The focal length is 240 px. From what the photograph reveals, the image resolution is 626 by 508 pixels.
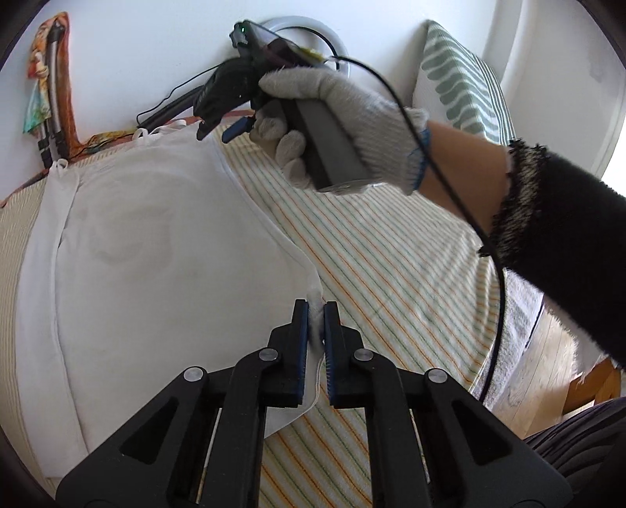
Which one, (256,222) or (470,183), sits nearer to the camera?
(470,183)

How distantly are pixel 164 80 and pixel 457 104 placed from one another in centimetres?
76.6

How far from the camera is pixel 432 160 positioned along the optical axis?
5.37 inches

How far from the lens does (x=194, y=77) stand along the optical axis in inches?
13.87

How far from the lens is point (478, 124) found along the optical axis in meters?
0.501

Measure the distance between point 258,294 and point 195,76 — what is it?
477 millimetres

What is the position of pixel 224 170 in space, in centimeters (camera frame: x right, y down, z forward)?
(-10.8, -9.3, 26.8)

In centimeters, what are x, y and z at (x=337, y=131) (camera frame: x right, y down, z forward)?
(1.7, -8.1, 15.3)

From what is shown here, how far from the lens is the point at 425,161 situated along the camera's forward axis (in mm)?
139

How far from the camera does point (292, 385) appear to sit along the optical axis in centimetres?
6.4

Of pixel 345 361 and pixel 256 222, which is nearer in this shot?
pixel 345 361

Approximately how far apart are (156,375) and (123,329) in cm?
4.5

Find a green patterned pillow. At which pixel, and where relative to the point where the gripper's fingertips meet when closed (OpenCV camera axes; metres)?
[461, 78], offset (0.447, -0.544, 0.354)

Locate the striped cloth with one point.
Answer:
(391, 254)

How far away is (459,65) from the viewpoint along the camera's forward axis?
47.5 centimetres

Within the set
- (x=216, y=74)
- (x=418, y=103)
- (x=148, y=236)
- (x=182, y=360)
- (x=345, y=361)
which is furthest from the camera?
(x=418, y=103)

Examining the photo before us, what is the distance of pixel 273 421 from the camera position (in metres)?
0.114

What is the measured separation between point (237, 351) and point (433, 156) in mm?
182

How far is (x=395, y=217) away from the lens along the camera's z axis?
26.9 centimetres
